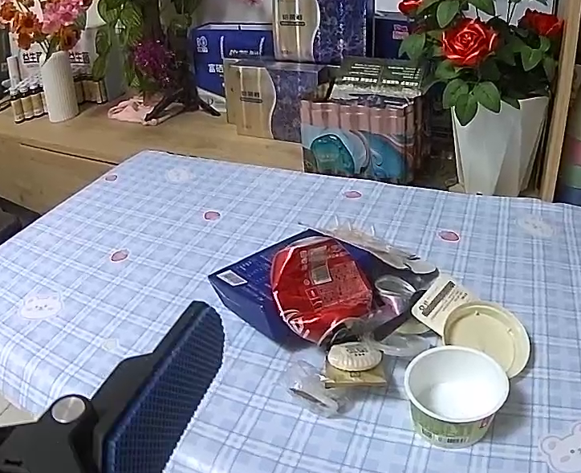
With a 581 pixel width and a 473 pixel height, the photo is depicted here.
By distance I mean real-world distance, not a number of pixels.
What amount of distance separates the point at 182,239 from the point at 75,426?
0.640 metres

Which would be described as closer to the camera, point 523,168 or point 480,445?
point 480,445

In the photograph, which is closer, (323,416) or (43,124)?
(323,416)

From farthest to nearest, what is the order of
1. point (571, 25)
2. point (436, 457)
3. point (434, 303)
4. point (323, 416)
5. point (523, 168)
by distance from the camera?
1. point (523, 168)
2. point (571, 25)
3. point (434, 303)
4. point (323, 416)
5. point (436, 457)

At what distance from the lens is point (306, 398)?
43.7 cm

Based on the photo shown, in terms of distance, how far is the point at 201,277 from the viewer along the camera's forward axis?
62.5 cm

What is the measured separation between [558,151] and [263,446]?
1.927 feet

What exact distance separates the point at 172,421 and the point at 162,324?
477 mm

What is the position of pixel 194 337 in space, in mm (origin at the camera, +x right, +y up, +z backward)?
(-22, -22, -107)

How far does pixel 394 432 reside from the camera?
40.8 cm

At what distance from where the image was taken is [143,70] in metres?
1.230

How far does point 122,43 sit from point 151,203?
26.49 inches

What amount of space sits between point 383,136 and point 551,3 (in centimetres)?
43.4

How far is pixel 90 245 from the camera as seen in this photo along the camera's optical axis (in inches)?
27.63

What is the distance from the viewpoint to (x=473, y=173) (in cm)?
78.0

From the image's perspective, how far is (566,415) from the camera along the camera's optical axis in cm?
38.5

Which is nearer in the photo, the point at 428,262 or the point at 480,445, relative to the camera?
the point at 480,445

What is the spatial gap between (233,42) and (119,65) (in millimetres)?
458

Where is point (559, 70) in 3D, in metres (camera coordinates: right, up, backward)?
(0.384, 0.239, -0.611)

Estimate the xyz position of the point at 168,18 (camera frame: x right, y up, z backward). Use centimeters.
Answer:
(-36.7, 57.6, -125.1)

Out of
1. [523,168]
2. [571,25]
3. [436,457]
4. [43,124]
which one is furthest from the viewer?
[43,124]

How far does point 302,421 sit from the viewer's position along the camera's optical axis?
0.430 m

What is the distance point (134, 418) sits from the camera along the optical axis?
82mm
